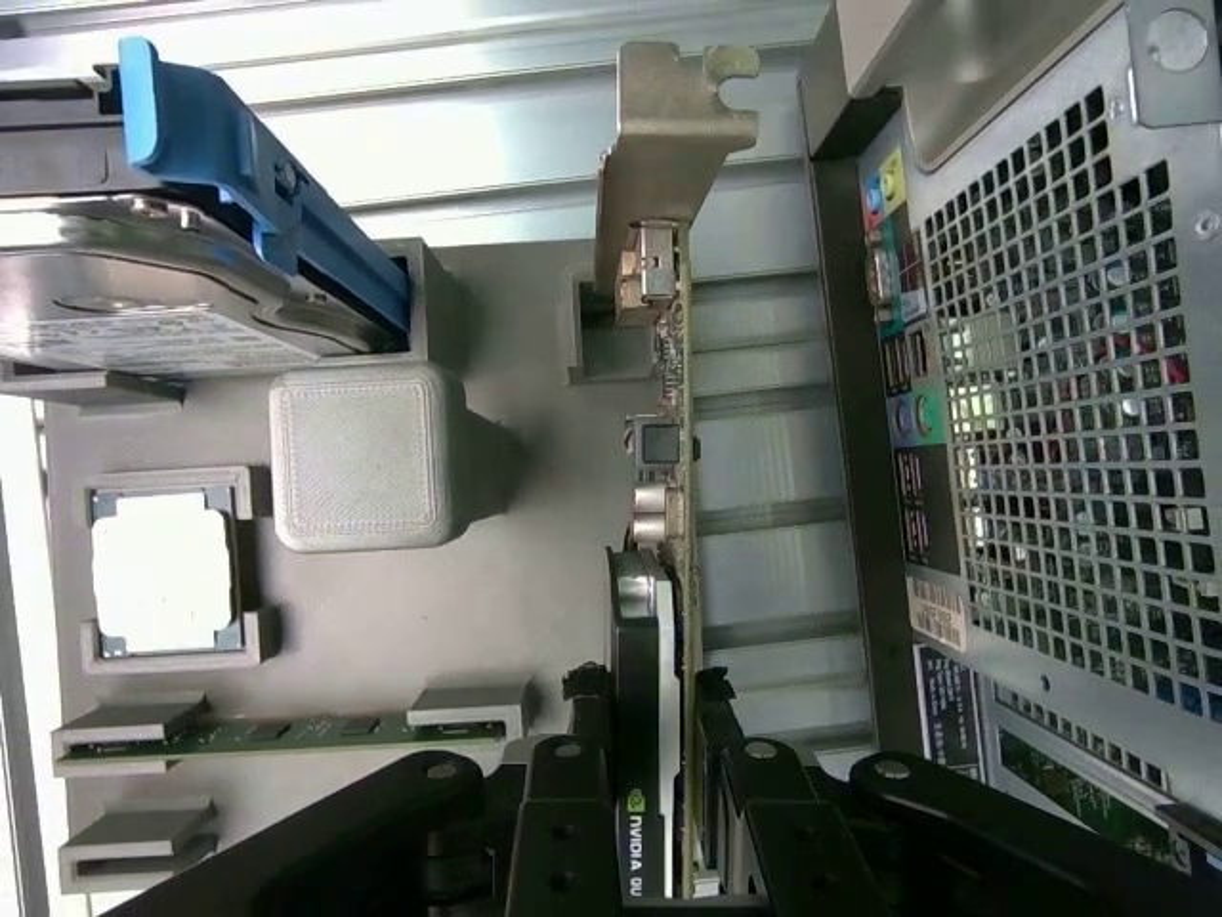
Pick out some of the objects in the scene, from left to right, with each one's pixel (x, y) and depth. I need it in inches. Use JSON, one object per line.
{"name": "hard drive with blue bracket", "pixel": [151, 226], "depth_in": 4.5}
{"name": "white square box", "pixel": [373, 455], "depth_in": 4.5}

